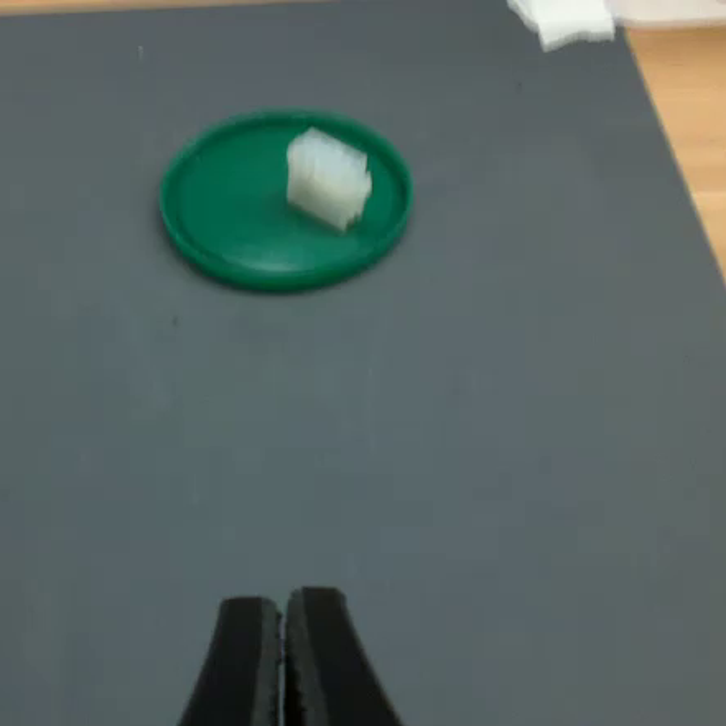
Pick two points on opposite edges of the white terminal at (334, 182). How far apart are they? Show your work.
True span ~ 3.2 cm
Edge pixels: (287, 157), (367, 200)
Span in the image = sqrt((367 - 287)**2 + (200 - 157)**2) = 91 px
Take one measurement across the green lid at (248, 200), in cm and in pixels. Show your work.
True span ~ 8.6 cm
Edge pixels: (160, 200), (410, 200)
Span in the image = 410 - 160 = 250 px
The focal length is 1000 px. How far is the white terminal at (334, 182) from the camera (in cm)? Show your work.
Depth = focal length * true span / span in the image = 1000 * 3.2 / 91 = 35.2 cm
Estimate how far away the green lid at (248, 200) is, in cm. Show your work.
Depth = focal length * true span / span in the image = 1000 * 8.6 / 250 = 34.4 cm
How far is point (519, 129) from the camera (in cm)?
37.0
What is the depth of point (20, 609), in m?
0.264
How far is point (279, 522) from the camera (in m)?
0.276
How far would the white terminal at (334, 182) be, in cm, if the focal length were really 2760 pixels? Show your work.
Depth = focal length * true span / span in the image = 2760 * 3.2 / 91 = 97.1 cm
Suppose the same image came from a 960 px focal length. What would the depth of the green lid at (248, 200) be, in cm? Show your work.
Depth = focal length * true span / span in the image = 960 * 8.6 / 250 = 33.0 cm
